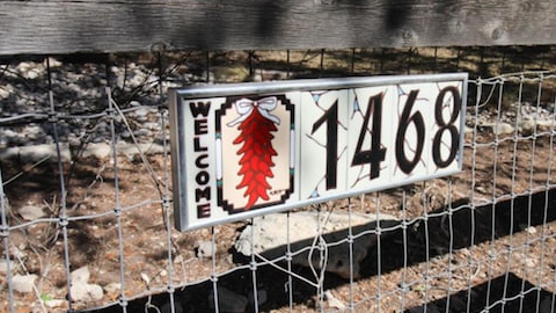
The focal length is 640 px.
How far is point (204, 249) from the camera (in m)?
3.63
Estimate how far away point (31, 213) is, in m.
3.99
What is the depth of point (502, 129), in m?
6.45
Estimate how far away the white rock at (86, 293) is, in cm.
318.8
